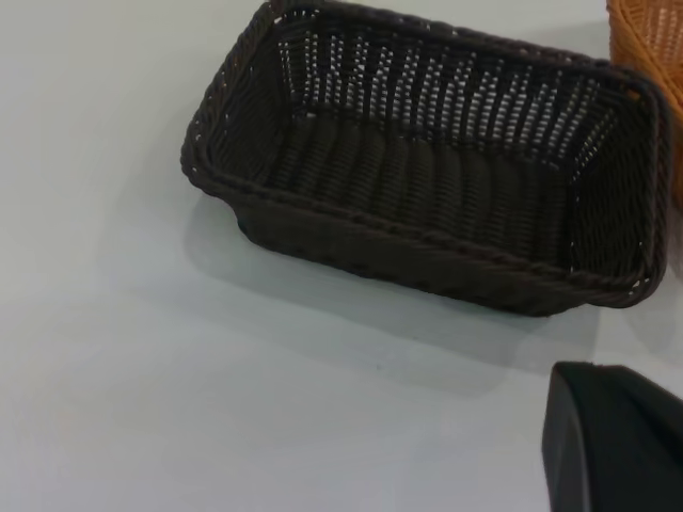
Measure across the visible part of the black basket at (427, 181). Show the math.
True span ≈ 19.2 cm
Opposite edges: (406, 285), (465, 29)
Apparent span = sqrt((465 - 406)^2 + (285 - 29)^2) = 263 px
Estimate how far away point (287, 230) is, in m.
0.449
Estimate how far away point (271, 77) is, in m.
0.530
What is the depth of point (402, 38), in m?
0.493
